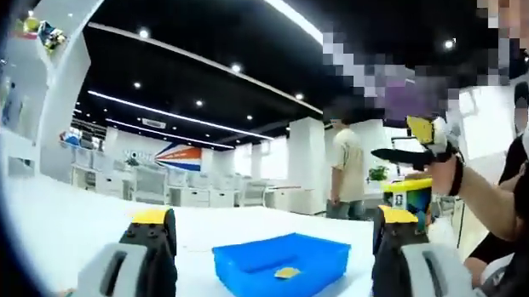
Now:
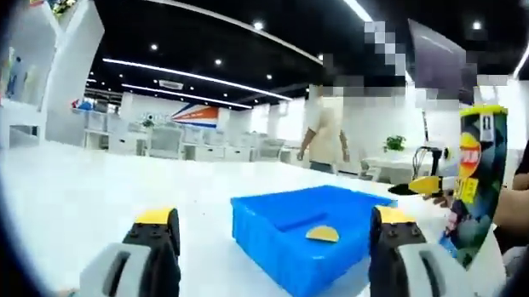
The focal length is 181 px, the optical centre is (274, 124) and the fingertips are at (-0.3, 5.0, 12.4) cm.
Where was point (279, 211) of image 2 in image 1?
[251, 257]
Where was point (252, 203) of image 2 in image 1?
[230, 252]
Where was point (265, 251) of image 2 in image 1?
[242, 286]
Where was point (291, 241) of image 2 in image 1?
[261, 279]
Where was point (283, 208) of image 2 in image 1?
[254, 255]
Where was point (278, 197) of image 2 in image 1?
[251, 246]
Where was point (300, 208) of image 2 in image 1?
[268, 254]
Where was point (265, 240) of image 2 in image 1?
[242, 278]
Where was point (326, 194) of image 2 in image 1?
[292, 241]
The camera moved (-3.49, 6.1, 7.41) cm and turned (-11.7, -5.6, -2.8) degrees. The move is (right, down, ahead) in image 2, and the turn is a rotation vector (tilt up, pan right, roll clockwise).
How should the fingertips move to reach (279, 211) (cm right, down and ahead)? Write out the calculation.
Match in image 1: (251, 257)
Lens distortion: too large to triangulate
Depth ≈ 27.2 cm
Right of the camera ≈ 0.8 cm
Down from the camera ≈ 14.2 cm
Offset = (right, down, depth) − fingertips = (0.8, 14.2, 27.2) − (-0.3, 5.0, 12.4) = (1.1, 9.2, 14.8) cm
Between the fingers? no
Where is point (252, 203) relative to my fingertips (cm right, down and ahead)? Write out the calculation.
Match in image 1: (230, 252)
Lens distortion: too large to triangulate
Depth ≈ 25.5 cm
Right of the camera ≈ -3.4 cm
Down from the camera ≈ 12.1 cm
Offset = (right, down, depth) − fingertips = (-3.4, 12.1, 25.5) − (-0.3, 5.0, 12.4) = (-3.1, 7.1, 13.1) cm
Between the fingers? no
